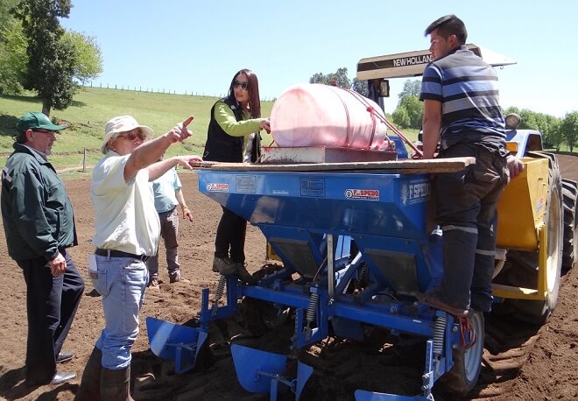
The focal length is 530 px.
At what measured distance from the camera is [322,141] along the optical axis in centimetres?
325

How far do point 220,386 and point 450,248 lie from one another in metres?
1.84

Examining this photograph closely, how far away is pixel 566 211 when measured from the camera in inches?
222

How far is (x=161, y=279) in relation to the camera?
638 centimetres

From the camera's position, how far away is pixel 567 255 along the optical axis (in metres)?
6.10

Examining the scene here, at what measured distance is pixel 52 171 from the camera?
396 centimetres

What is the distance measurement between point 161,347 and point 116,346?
0.90 metres

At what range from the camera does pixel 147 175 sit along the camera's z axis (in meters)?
3.45

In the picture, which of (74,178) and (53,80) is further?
(53,80)

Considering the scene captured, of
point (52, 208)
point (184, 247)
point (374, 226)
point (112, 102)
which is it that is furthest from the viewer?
point (112, 102)

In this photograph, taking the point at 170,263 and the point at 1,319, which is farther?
the point at 170,263

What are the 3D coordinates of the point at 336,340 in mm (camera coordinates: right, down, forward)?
(404, 1183, 4457)

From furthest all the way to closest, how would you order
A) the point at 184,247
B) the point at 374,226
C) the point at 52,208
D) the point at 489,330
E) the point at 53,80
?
the point at 53,80 > the point at 184,247 > the point at 489,330 > the point at 52,208 > the point at 374,226

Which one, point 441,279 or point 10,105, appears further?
point 10,105

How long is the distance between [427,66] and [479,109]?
1.32 feet

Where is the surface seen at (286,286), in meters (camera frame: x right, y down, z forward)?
(-0.02, 0.66, 4.04)

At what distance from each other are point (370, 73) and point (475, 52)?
133 cm

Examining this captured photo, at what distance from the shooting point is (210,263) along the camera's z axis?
23.7ft

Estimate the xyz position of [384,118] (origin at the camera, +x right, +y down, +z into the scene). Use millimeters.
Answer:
(689, -588, 3779)

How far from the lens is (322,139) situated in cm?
325

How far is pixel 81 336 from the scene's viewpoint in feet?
15.4

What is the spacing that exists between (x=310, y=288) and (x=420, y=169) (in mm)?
1339

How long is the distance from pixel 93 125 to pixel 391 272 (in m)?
32.5
